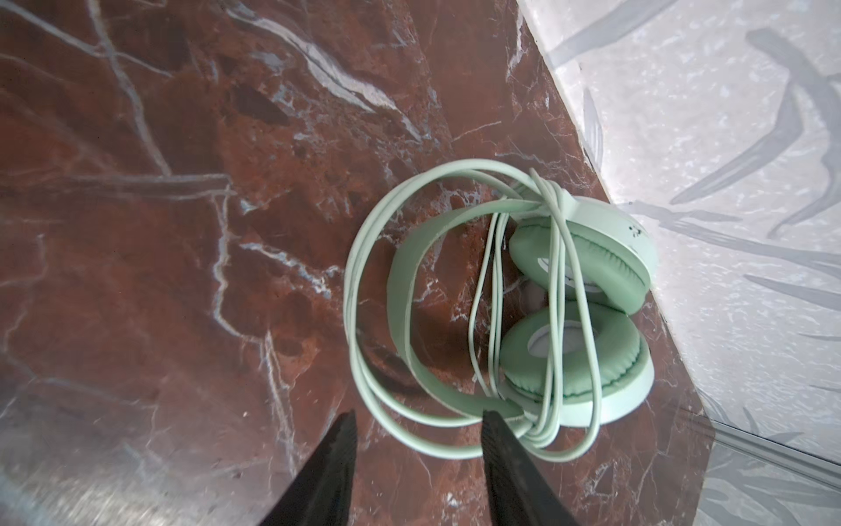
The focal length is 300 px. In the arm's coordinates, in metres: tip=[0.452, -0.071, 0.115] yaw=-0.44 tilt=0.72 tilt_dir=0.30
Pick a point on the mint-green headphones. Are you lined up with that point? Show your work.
Mint-green headphones: pixel (570, 369)
Where the gripper would land if lowered straight down: (323, 349)
Error right in the image ≈ 0.132 m
Error up in the image ≈ -0.014 m
Image right, in the arm's axes = (cos(yaw), sin(yaw)) = (cos(-0.44), sin(-0.44)) = (0.905, -0.426)
Image up, in the arm's axes = (-sin(yaw), cos(yaw)) = (0.426, 0.905)
Move = error right × image right + error up × image up = 0.132 × (0.905, -0.426) + (-0.014) × (0.426, 0.905) = (0.113, -0.069) m
Goal = tip + move = (0.452, -0.071) + (0.113, -0.069) = (0.565, -0.140) m
Length of the move = √(0.113² + (-0.069)²) = 0.132 m
Lined up (within 0.02 m)? 0.132 ≥ 0.02, so no
